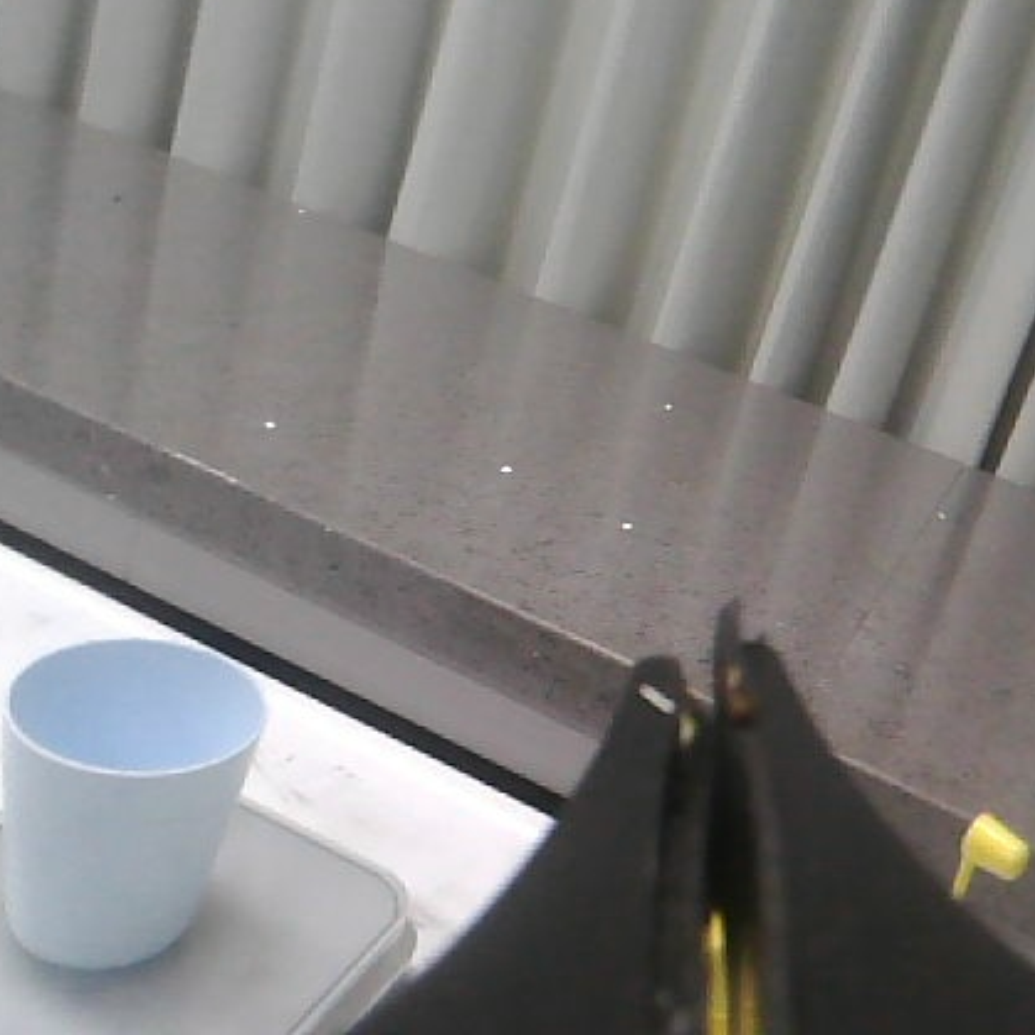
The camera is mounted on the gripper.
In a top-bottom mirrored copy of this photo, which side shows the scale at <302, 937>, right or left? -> left
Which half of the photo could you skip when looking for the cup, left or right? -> right
